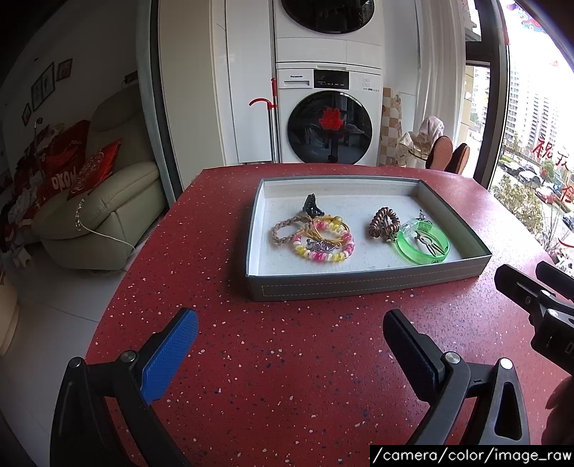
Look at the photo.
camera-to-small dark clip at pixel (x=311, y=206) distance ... 12 inches
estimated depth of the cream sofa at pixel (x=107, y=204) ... 26 inches
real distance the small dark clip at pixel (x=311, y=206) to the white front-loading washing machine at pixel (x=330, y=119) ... 42 inches
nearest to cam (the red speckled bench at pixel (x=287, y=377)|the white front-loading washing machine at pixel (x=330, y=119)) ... The red speckled bench
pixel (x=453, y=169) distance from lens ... 32 inches
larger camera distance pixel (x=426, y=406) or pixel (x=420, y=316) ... Pixel (x=420, y=316)
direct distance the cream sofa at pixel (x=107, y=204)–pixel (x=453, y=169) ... 61 inches
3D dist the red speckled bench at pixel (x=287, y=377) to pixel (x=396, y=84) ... 62 inches
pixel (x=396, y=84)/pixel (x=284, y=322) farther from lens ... Pixel (x=396, y=84)
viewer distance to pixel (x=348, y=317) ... 8 inches
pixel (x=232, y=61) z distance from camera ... 35 inches
